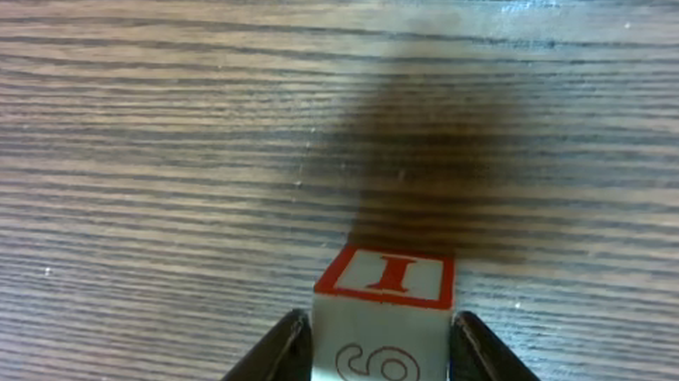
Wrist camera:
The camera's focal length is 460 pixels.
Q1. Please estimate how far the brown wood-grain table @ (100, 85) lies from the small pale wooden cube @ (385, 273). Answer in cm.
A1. 9.7 cm

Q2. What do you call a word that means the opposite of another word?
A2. An antonym

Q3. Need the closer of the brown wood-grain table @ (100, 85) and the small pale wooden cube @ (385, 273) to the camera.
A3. the small pale wooden cube

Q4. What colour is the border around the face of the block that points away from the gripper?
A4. Red

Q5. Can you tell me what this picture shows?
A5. A pale toy block with red markings sits between two dark gripper fingers above a striped brown wood-grain surface.

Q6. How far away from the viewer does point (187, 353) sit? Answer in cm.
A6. 14.6 cm

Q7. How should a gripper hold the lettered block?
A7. Gently, by two opposite sides

